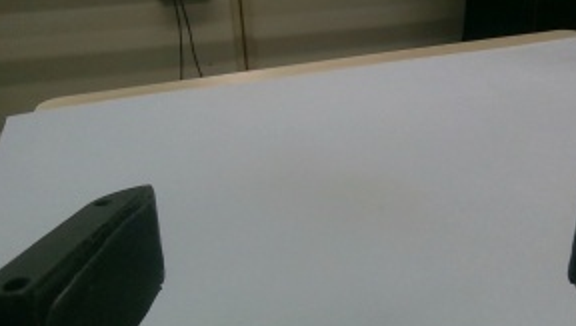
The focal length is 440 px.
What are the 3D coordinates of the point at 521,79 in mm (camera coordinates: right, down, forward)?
(250, -90, 449)

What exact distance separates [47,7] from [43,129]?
1.110m

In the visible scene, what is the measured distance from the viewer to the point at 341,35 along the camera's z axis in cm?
169.0

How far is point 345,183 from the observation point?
293 millimetres

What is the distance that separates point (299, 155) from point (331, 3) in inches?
56.10

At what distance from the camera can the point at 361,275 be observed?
0.718 ft

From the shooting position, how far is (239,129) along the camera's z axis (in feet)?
1.219

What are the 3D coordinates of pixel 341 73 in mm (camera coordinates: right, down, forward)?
(59, -99, 480)

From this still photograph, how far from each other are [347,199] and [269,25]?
139.8cm

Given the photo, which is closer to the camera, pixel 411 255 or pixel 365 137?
pixel 411 255

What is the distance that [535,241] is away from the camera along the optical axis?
0.231 m

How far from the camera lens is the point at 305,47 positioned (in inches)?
65.46

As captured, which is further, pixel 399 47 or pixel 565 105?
pixel 399 47

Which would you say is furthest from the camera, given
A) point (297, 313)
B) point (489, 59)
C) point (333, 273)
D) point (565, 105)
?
point (489, 59)

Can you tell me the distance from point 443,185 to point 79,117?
1.060ft

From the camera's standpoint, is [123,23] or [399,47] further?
[399,47]

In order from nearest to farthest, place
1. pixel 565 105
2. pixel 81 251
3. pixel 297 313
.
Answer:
pixel 81 251 < pixel 297 313 < pixel 565 105

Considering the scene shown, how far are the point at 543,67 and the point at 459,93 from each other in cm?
14.3

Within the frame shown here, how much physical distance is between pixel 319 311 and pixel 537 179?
7.33 inches

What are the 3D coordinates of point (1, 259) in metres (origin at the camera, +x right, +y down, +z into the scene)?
(-0.158, 0.053, 0.250)

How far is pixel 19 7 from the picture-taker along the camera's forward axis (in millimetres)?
1282

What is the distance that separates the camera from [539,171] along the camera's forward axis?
292mm

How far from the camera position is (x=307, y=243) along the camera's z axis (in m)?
0.244
